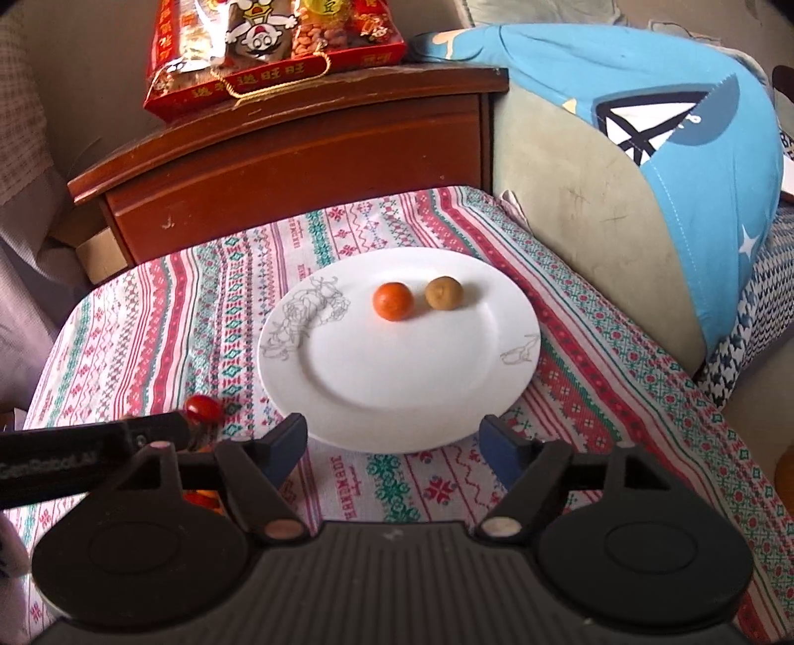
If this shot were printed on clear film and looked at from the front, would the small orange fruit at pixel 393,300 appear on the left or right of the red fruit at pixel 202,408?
right
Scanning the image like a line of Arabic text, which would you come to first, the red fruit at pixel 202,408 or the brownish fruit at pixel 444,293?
the brownish fruit
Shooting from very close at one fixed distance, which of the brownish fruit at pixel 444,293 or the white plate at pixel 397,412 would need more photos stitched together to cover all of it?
the white plate
